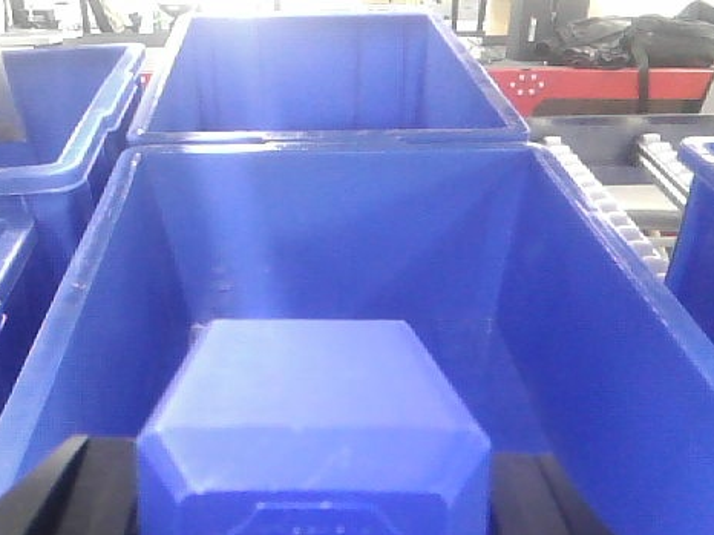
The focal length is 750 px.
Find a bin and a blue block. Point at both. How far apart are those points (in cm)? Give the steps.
Bin: pixel (347, 75), depth ≈ 101.4 cm
Blue block: pixel (316, 459), depth ≈ 8.2 cm
Gap in the image plane ≈ 36.5 cm
Depth gap = 101.4 - 8.2 = 93.2 cm
Total distance = sqrt(gap in the image plane^2 + depth gap^2) = sqrt(36.5^2 + 93.2^2) = 100.1 cm
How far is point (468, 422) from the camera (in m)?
0.090
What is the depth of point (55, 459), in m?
0.104
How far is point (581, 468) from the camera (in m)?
0.506
